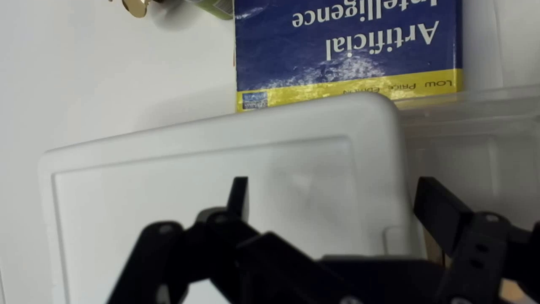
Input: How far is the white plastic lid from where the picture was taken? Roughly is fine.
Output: 7 inches
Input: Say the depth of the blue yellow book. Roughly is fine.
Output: 10 inches
